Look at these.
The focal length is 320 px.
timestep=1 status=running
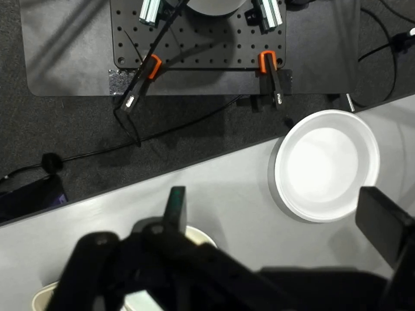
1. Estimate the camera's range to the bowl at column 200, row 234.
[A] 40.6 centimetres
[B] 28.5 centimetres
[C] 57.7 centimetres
[C]
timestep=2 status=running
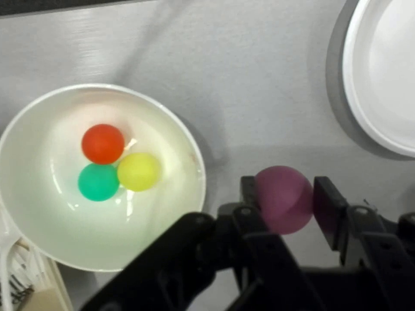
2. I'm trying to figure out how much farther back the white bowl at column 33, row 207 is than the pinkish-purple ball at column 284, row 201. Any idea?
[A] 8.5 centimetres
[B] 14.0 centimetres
[B]
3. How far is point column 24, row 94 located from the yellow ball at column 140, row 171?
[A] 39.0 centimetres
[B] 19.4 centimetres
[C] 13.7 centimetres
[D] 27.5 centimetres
[C]
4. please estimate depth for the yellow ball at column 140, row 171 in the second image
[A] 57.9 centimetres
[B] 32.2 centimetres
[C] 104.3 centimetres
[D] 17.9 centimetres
[B]
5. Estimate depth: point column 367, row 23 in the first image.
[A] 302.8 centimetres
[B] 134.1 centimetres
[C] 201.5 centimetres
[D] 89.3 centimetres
[B]
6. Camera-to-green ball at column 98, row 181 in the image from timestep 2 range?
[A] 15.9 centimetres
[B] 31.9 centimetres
[B]
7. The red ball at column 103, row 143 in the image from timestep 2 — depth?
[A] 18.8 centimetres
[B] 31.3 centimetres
[B]
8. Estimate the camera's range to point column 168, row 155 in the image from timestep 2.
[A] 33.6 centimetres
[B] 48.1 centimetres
[A]
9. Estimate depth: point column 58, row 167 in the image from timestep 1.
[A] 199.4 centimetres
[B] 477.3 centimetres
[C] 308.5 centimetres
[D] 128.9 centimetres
[D]
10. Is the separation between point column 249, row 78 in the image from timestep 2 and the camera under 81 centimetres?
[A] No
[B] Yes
[B]
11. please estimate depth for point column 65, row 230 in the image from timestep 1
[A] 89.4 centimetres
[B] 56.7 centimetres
[B]
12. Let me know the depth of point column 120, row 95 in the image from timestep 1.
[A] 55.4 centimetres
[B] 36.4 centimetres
[A]
